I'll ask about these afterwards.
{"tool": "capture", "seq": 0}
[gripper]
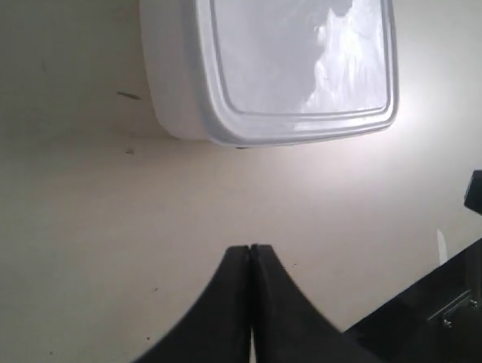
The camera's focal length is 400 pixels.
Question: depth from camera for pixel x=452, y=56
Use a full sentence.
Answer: Pixel x=452, y=56 lies at roughly 497 mm from the camera.

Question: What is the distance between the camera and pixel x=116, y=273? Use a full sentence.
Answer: Pixel x=116, y=273 appears at a camera distance of 227 mm.

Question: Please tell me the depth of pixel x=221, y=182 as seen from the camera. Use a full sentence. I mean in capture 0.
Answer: Pixel x=221, y=182 lies at roughly 273 mm from the camera.

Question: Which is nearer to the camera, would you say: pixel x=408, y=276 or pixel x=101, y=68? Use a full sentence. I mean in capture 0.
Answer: Looking at pixel x=408, y=276 and pixel x=101, y=68, the camera sits closer to pixel x=101, y=68.

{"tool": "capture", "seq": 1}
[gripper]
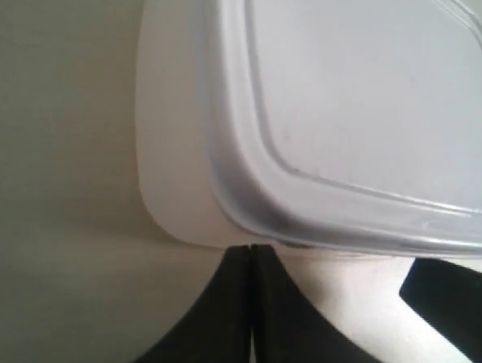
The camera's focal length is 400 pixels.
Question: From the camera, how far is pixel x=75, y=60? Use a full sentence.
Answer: Measured from the camera, pixel x=75, y=60 is 141 mm away.

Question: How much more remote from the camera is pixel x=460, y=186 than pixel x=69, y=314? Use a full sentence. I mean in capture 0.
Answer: The range offset of pixel x=460, y=186 beyond pixel x=69, y=314 is 297 mm.

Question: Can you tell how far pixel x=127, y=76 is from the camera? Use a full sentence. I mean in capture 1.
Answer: From the lens, pixel x=127, y=76 is about 155 mm away.

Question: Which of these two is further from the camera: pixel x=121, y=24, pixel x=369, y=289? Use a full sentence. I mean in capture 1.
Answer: From the camera's viewpoint, the farther of pixel x=121, y=24 and pixel x=369, y=289 is pixel x=369, y=289.

